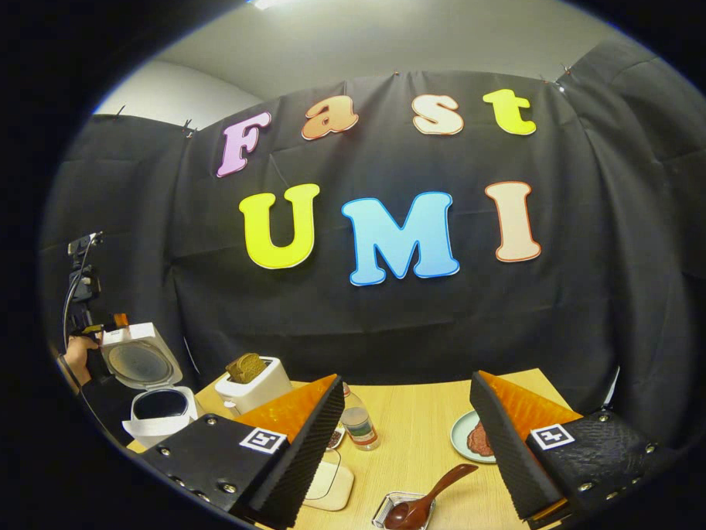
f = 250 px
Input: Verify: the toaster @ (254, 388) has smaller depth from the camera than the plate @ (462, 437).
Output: no
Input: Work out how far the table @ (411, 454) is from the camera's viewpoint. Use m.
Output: approximately 0.365 m
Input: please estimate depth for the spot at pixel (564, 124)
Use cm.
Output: approximately 59.9 cm
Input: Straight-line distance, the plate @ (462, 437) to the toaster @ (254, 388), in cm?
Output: approximately 49.4 cm
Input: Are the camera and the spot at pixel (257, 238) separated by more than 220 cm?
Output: no
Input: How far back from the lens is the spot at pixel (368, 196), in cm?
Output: approximately 81.7 cm
